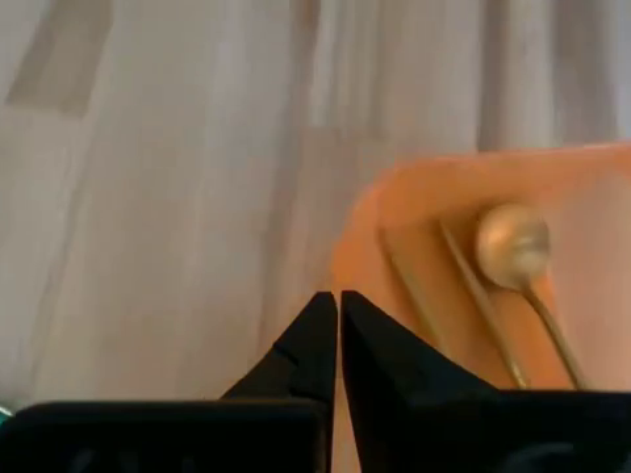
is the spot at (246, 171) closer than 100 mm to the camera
no
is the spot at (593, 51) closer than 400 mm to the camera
yes
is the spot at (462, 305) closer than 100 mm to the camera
no
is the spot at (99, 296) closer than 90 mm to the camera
no
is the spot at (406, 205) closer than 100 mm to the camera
no
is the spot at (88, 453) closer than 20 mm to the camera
no
